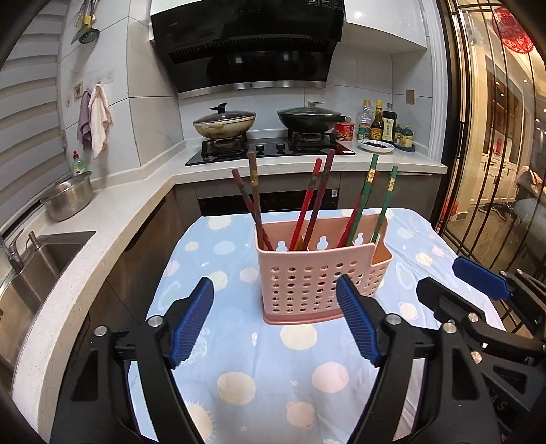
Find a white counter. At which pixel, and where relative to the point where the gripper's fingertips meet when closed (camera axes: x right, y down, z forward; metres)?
(113, 219), offset (-0.464, -0.042, 0.347)

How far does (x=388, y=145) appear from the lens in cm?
96.3

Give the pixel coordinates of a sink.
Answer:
(38, 260)

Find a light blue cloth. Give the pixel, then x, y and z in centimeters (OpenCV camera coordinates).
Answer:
(259, 376), at (-1.8, 20.3, 22.2)

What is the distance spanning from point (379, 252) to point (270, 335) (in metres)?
0.21

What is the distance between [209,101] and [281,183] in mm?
788

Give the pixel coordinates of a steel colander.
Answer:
[68, 200]

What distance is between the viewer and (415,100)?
0.91 m

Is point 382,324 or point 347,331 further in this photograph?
point 347,331

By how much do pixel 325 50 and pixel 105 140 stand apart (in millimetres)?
1157

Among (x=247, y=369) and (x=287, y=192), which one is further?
(x=287, y=192)

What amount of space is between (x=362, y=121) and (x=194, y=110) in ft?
3.57

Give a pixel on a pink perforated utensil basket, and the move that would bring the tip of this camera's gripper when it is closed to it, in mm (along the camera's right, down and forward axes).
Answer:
(319, 280), offset (56, 37, 115)

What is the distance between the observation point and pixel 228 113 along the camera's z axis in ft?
2.99

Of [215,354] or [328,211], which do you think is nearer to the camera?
[215,354]

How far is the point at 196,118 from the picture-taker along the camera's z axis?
1.16 metres

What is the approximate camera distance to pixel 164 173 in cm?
78.5

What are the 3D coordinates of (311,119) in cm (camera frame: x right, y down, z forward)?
(17.5, -47.0, 87.6)

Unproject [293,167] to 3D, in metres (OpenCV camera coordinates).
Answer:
(0.075, -0.206, 0.784)

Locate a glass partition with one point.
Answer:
(495, 154)

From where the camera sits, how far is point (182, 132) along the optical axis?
1198 mm

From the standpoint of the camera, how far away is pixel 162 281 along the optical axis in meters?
0.37

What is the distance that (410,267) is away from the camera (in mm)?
369
